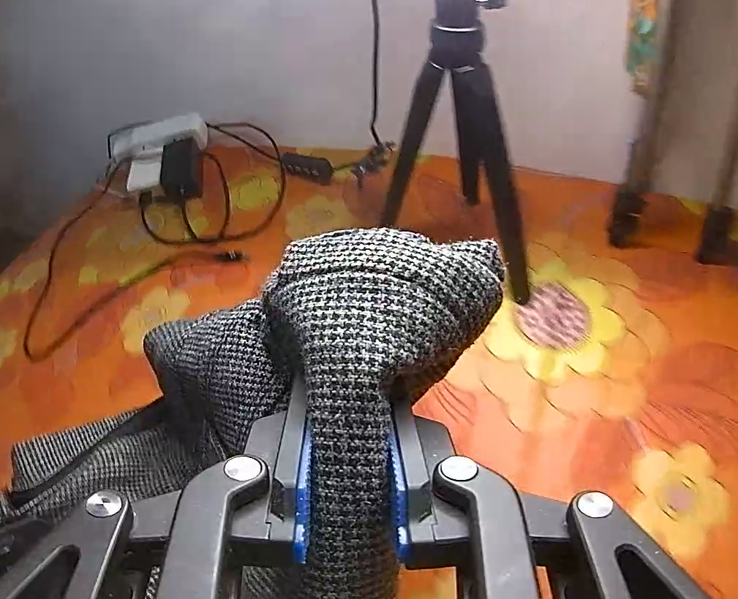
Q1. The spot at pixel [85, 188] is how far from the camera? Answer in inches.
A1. 29.1 in

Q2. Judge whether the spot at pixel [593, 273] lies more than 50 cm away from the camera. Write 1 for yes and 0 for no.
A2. 0

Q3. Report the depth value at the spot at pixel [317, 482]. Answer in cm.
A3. 9.1 cm

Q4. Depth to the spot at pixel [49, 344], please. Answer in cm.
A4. 32.9 cm

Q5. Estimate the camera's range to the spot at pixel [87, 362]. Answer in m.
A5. 0.311 m

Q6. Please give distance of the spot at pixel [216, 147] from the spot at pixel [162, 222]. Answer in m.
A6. 0.142 m

